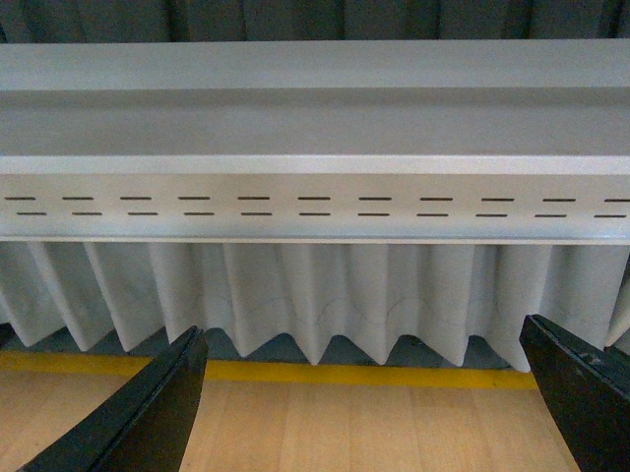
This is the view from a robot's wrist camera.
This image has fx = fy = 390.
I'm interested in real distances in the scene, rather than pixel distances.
The straight-line distance between point <140, 271> and point <183, 369> is 31.7 inches.
Comparing point <507, 22> and point <242, 327>, the more distant object is point <242, 327>.
The estimated depth of point <140, 271> from the camera is 32.1 inches.
